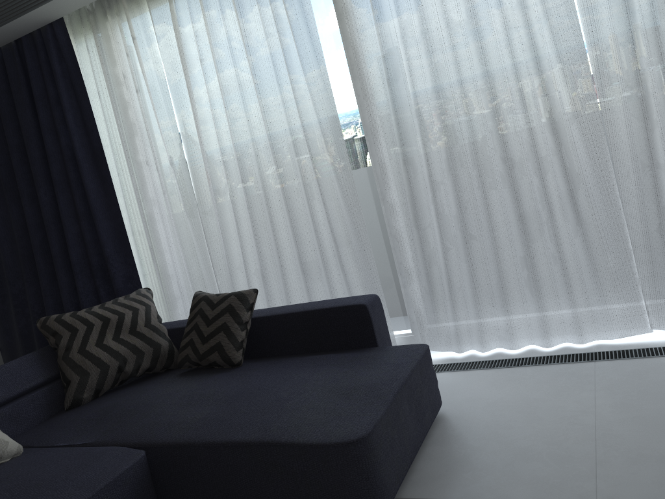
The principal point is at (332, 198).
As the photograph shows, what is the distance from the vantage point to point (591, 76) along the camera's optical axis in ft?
9.30

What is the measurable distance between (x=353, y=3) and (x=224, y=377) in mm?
1987

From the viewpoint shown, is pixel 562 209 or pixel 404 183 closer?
pixel 562 209

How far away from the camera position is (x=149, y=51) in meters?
3.70

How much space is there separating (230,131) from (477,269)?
166cm

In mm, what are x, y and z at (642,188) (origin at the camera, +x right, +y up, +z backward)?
(1422, 44, -2630)

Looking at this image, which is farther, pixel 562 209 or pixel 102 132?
pixel 102 132

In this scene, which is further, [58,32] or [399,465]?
[58,32]

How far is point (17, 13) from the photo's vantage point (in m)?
3.59

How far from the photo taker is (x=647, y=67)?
101 inches

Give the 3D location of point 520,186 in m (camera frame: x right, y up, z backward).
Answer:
(0.92, 0.06, -2.81)

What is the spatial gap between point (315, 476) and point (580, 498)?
0.79 m

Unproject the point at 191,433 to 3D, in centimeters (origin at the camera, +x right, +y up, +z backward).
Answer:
(-51, -85, -207)

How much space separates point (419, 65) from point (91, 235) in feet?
8.47

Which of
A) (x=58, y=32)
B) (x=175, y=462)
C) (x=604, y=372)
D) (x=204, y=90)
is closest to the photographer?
(x=175, y=462)

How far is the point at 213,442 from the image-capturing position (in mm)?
1974

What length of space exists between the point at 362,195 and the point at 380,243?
303 millimetres

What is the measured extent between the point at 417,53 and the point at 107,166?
7.35 feet

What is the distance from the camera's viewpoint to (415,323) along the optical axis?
328cm

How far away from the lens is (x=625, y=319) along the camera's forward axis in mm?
2716

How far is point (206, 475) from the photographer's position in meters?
2.00

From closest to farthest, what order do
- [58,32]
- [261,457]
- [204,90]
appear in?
1. [261,457]
2. [204,90]
3. [58,32]

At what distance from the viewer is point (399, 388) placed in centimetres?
206
